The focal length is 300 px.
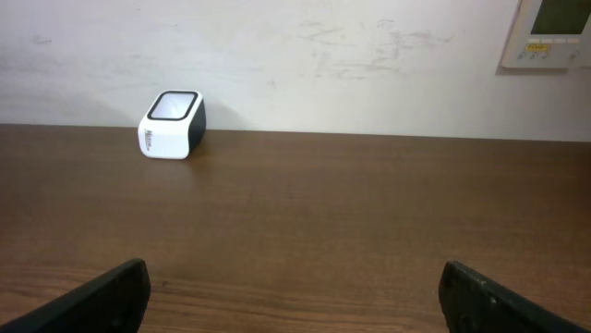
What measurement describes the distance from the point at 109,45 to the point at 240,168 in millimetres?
364

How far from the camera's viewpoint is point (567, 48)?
506 millimetres

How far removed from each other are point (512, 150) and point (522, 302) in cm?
61.5

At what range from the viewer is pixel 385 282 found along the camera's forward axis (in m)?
0.299

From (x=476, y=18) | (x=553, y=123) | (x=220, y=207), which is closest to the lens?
(x=220, y=207)

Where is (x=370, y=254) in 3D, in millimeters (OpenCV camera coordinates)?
(86, 99, 331)

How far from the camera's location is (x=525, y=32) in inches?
19.66

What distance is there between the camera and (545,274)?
1.011 feet

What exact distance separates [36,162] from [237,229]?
412mm

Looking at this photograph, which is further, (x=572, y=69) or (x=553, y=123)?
(x=553, y=123)

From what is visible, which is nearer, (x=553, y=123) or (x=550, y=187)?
(x=550, y=187)

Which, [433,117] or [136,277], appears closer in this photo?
[136,277]

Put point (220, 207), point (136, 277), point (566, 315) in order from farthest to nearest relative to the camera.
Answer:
point (220, 207) > point (566, 315) > point (136, 277)

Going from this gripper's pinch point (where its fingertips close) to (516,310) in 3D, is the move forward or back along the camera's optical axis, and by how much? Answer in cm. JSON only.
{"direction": "back", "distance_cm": 3.1}

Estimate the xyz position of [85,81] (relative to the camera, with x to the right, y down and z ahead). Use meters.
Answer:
(-0.427, -0.172, 0.611)

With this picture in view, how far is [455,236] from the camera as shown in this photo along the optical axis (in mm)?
357

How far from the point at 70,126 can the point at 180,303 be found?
22.87 inches

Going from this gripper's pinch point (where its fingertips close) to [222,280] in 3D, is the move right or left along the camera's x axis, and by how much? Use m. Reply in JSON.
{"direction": "left", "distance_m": 0.071}

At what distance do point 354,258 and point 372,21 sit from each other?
40.3cm

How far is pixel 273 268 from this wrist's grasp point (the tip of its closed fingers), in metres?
0.232

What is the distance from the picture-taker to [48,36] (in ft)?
1.879

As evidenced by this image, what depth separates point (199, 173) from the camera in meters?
0.482

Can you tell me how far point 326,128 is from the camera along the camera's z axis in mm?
617

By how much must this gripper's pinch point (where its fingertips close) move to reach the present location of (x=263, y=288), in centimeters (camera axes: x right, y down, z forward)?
(-2.8, 8.5, 19.8)

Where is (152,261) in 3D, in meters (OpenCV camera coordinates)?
(-0.151, 0.104, 0.322)

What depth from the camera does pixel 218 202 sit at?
41.5 centimetres

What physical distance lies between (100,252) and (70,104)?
0.465 metres
